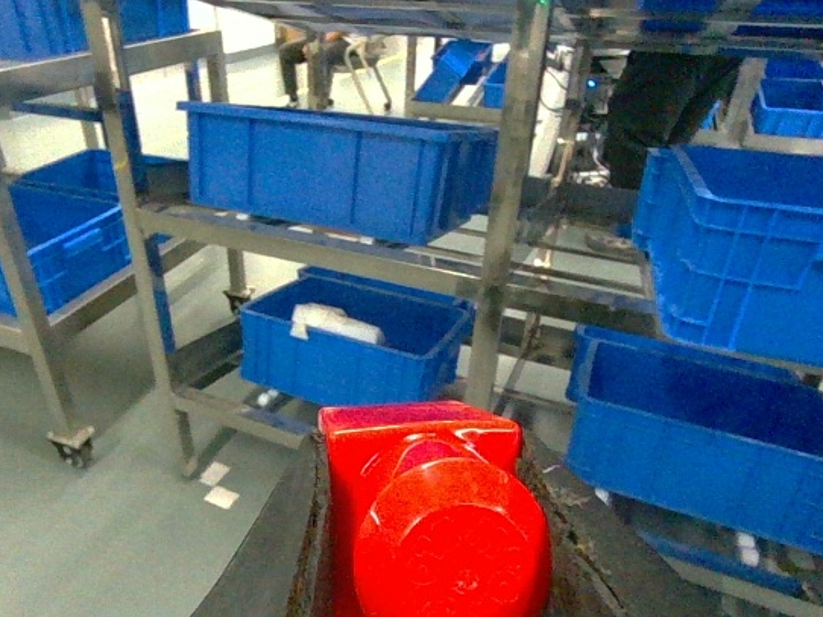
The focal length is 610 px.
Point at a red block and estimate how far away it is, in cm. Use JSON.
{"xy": [442, 566], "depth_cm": 7.3}
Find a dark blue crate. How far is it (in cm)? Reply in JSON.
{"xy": [75, 236], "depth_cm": 135.8}
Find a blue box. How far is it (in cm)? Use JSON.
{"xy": [401, 180], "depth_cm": 92.5}
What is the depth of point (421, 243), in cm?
95.1
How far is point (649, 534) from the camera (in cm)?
101.9
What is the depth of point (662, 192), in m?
1.00
